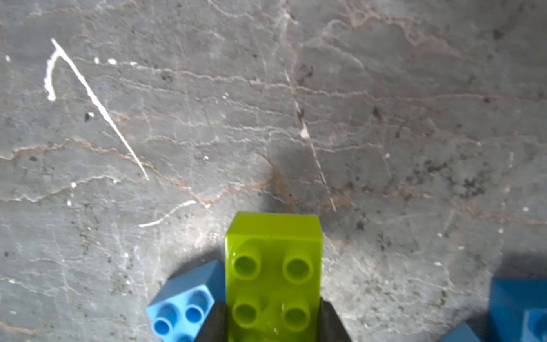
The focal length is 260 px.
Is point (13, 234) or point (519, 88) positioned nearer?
point (519, 88)

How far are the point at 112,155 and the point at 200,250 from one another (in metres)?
0.059

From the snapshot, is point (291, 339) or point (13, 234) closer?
point (291, 339)

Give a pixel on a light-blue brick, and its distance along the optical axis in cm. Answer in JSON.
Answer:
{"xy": [179, 310], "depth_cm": 11.7}

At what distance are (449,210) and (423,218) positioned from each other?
11 millimetres

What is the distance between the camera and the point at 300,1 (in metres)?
0.102

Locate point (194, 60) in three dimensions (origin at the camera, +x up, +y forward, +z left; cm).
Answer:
(4.4, 11.1, 3.3)

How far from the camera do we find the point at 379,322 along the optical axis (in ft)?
0.426

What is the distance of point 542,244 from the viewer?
11.4cm

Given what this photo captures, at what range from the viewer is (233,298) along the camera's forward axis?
86 mm

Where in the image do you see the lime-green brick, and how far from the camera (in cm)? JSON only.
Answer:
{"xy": [273, 285], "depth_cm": 8.4}

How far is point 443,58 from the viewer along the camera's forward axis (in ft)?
0.332

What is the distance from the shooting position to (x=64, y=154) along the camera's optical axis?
127 mm

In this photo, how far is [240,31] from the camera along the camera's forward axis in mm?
107

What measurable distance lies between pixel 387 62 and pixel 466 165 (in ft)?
0.173

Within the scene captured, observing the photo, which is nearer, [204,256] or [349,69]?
[349,69]

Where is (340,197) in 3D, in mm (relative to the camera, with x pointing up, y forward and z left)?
(-11, 118, -30)

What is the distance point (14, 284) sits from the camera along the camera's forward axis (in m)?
0.148

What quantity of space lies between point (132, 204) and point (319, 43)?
0.110 m
